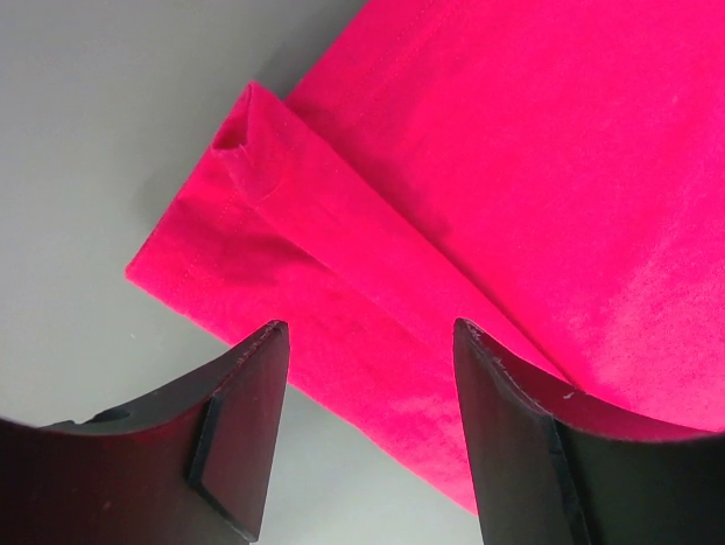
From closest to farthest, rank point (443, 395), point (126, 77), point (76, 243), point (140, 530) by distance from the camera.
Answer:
point (140, 530), point (126, 77), point (76, 243), point (443, 395)

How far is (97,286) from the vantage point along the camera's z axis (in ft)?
0.590

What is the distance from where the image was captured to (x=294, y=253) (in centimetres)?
16.3

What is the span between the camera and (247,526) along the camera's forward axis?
102 millimetres

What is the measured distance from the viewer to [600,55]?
5.67 inches

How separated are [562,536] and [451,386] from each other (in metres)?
0.133

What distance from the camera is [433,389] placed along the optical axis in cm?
19.9

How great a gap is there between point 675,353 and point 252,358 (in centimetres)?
18.7

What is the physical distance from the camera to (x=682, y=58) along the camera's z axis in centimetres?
14.4

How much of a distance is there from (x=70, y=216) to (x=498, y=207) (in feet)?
0.516

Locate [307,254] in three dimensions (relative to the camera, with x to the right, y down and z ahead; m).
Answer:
(-0.020, -0.006, 0.164)

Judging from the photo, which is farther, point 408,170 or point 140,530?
point 408,170

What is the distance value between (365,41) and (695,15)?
4.04 inches

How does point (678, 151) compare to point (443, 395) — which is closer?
point (678, 151)

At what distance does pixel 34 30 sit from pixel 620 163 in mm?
197

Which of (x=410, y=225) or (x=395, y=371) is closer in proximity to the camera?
(x=410, y=225)

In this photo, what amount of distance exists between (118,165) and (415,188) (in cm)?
10.5

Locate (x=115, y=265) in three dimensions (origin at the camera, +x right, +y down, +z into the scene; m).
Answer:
(-0.095, -0.003, 0.176)

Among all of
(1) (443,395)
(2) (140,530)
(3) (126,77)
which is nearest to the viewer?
(2) (140,530)

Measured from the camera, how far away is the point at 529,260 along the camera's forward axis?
17.5 centimetres

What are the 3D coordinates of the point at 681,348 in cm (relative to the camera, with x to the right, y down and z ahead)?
(13.9, 3.3, 19.6)

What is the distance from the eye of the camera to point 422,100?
149 mm

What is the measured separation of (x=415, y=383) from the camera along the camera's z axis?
7.76 inches
